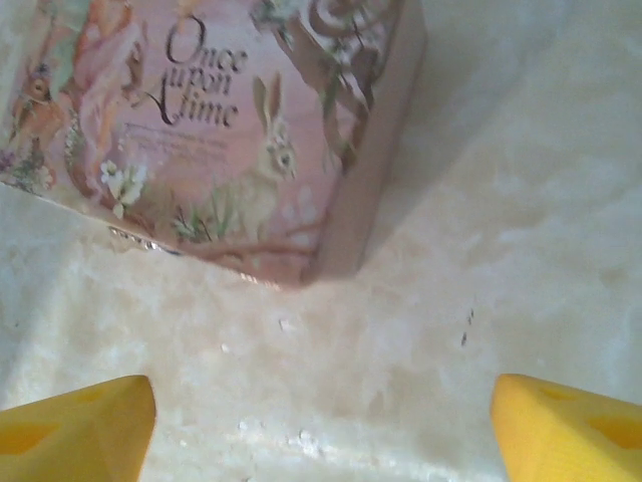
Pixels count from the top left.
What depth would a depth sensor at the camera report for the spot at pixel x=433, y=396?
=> 23.3 centimeters
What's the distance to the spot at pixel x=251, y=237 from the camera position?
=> 18.6 centimeters
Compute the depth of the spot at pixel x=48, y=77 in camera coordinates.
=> 24.8 centimeters
